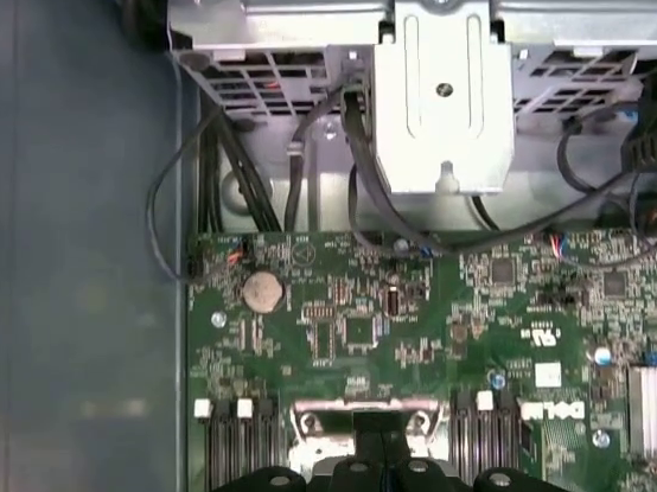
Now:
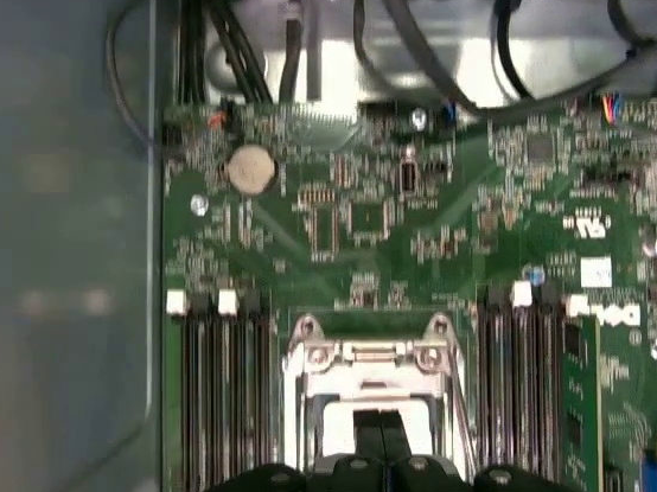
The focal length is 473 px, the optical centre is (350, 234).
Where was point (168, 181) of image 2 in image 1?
[192, 299]
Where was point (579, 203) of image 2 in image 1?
[534, 317]
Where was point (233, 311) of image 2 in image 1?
[249, 415]
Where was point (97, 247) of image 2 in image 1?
[142, 377]
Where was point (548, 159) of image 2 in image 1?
[509, 280]
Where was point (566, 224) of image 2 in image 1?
[523, 334]
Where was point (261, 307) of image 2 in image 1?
[272, 411]
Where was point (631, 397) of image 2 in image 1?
[576, 477]
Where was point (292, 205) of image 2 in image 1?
[296, 319]
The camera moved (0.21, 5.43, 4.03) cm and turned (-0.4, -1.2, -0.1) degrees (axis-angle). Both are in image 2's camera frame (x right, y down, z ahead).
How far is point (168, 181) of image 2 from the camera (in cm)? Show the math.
Same point in image 1: (192, 299)
Lens distortion: small
With the camera's turn undone = (192, 299) rotated by (0.4, 1.2, 0.1) degrees = (203, 295)
Disparity in y = 295 - 181 = 114 px
Pixels from centre = 295 - 234 = 61 px
Depth = (focal length * move down - pixels from centre * move ahead) / disparity = (473 * 5.43 - 61 * 4.03) / 114 = (2568.39 - 245.83) / 114 = 2322.56 / 114 = 20.4 cm
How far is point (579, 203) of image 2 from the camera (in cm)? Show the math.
Same point in image 1: (534, 317)
Lens distortion: small
With the camera's turn undone = (534, 317) rotated by (0.4, 1.2, 0.1) degrees = (545, 315)
Disparity in y = 315 - 203 = 112 px
Pixels from centre = 315 - 234 = 81 px
Depth = (focal length * move down - pixels from centre * move ahead) / disparity = (473 * 5.43 - 81 * 4.03) / 112 = (2568.39 - 326.43) / 112 = 2241.96 / 112 = 20.0 cm
